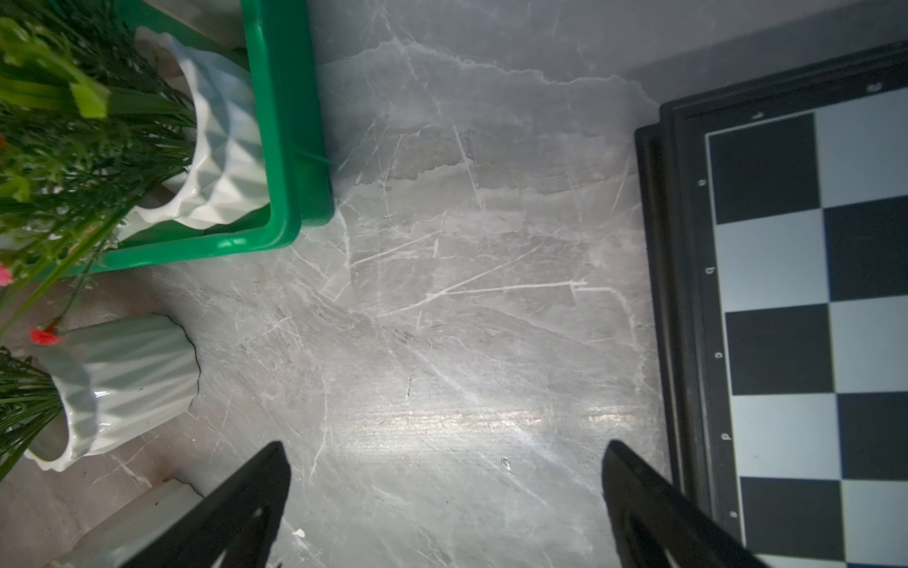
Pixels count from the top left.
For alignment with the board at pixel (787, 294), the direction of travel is right.
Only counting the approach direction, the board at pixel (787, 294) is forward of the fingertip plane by 5.4 centimetres.
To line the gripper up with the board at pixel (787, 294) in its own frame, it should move 14.1 centimetres right and 2.3 centimetres up.
